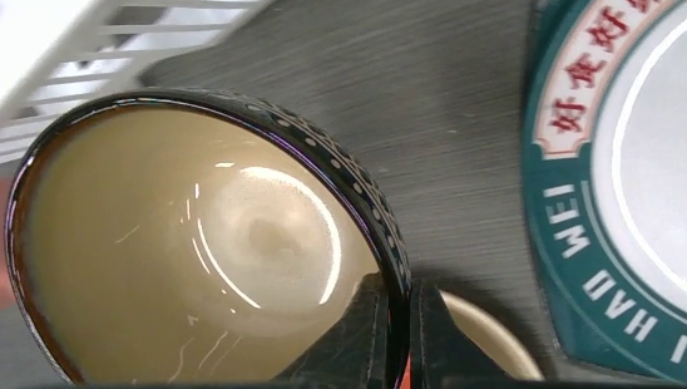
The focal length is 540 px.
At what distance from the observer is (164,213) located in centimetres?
16.8

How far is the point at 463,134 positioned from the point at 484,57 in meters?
0.038

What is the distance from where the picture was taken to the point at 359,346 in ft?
0.305

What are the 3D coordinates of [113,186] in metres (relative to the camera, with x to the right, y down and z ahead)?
(-0.063, -0.002, 0.160)

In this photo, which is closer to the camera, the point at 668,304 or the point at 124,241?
the point at 124,241

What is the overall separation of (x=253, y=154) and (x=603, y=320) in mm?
164

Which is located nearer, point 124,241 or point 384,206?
point 384,206

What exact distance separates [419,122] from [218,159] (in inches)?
5.61

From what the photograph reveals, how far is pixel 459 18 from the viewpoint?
0.834 feet

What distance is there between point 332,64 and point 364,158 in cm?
5.2

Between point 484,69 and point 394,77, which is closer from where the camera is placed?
point 484,69

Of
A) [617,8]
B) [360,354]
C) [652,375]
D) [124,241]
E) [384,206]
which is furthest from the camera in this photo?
[652,375]

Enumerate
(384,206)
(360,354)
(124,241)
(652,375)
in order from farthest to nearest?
1. (652,375)
2. (124,241)
3. (384,206)
4. (360,354)

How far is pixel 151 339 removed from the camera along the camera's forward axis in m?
0.174

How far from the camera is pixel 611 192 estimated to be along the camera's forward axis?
0.218m

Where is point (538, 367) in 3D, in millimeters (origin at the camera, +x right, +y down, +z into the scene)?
(104, 92, 273)

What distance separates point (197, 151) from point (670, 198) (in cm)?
18.2

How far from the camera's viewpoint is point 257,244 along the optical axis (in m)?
0.167

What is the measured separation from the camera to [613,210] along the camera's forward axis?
21.9 cm

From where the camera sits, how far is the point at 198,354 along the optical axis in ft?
0.572

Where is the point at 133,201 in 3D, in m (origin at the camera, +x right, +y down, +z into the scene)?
(-0.059, 0.002, 0.164)

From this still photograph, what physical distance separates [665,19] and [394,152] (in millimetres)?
140

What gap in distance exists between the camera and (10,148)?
30.3 centimetres
